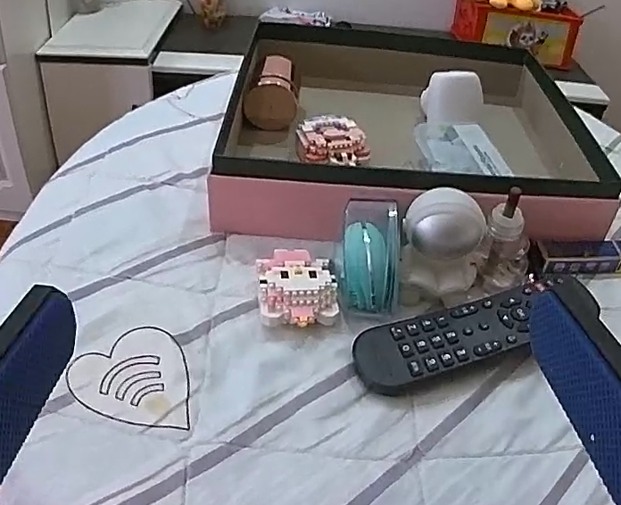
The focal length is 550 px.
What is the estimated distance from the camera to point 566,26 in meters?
1.29

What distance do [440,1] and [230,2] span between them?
622 mm

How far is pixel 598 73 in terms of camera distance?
1.62 meters

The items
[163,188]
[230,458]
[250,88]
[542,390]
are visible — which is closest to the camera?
[230,458]

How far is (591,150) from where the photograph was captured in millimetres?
382

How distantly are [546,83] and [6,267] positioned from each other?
473 millimetres

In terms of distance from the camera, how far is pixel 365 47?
0.51 meters

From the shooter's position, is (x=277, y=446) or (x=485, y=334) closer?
(x=277, y=446)

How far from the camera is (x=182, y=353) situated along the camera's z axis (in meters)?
0.29

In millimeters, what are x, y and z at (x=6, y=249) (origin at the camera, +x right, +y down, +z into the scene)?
(-203, 7, 332)

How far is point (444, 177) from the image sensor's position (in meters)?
0.34

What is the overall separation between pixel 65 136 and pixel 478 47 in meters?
1.17

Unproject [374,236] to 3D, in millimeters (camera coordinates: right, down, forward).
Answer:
(36, -8, 310)

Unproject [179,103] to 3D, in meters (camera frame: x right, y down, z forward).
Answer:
(-0.120, -0.133, 0.478)

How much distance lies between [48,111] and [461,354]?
1.31m

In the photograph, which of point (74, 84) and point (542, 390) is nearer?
point (542, 390)

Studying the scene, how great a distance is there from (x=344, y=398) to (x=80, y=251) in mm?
187

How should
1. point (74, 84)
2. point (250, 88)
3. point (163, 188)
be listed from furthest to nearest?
point (74, 84) → point (250, 88) → point (163, 188)

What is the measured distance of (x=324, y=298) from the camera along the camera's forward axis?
305mm

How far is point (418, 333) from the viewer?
0.972ft

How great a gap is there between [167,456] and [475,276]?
0.663ft

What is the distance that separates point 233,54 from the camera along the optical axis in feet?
4.17

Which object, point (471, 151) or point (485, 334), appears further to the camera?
point (471, 151)
